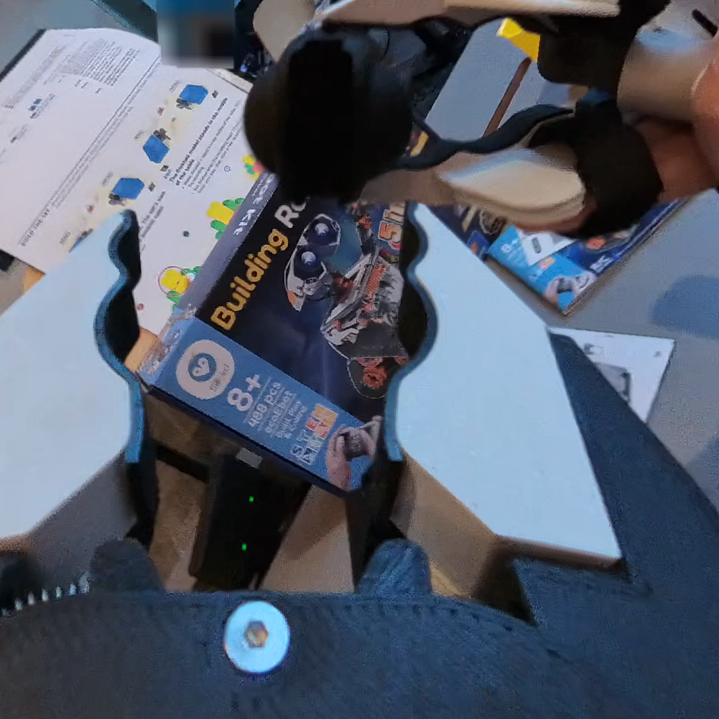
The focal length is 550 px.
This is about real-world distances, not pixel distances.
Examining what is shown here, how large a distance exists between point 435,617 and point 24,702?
37 millimetres

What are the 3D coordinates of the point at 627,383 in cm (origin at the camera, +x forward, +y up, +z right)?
(39.4, -0.7, 16.6)

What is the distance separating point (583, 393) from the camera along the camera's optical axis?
0.289ft

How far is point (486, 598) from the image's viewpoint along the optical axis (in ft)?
0.244

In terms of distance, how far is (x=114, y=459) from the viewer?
70mm

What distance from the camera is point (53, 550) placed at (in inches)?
2.56

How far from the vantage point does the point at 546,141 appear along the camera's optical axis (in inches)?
7.72

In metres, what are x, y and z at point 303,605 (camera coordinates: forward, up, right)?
(0.057, -0.022, -0.006)

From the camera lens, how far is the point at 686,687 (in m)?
0.062

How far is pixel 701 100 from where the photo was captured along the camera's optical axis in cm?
15.0

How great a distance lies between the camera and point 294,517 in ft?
1.930

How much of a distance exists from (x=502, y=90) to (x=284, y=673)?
756 mm

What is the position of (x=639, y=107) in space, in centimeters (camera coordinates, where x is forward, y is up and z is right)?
(18.4, 8.6, 9.0)

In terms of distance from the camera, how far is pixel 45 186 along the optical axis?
0.474 metres
